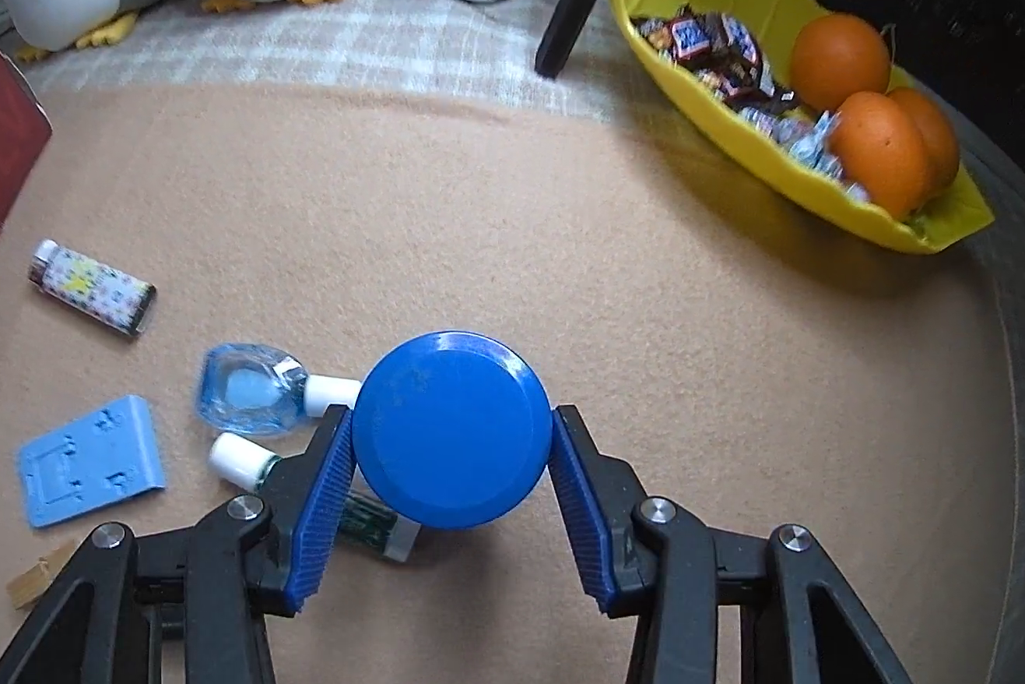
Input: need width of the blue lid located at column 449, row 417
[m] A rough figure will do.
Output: Approximately 0.05 m.
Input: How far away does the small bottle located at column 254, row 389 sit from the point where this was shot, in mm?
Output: Approximately 148 mm.
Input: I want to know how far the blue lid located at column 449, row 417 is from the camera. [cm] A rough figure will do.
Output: Approximately 11 cm.
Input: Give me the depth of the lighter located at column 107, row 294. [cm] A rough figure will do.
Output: Approximately 16 cm.
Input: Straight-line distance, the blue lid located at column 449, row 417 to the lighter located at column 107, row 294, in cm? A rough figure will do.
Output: Approximately 15 cm.
